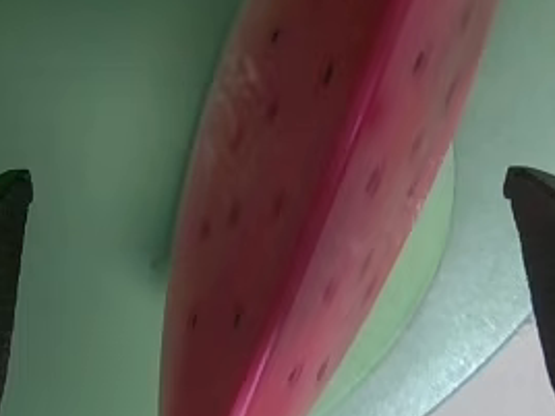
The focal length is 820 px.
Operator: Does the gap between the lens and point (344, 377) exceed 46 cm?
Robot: No
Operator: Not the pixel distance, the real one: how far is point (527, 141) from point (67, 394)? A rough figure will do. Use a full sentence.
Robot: Point (527, 141) and point (67, 394) sit about 12 cm from each other.
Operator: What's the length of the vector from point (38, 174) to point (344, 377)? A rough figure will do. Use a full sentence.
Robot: From point (38, 174) to point (344, 377) it is 9 cm.
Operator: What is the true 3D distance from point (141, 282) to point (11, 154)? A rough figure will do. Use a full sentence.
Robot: The distance from point (141, 282) to point (11, 154) is 4 cm.
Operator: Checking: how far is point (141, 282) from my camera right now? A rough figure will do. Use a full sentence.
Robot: The camera sees point (141, 282) at a depth of 19 cm.
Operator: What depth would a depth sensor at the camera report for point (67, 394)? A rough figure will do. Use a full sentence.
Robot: From where the picture was taken, point (67, 394) is about 20 cm away.
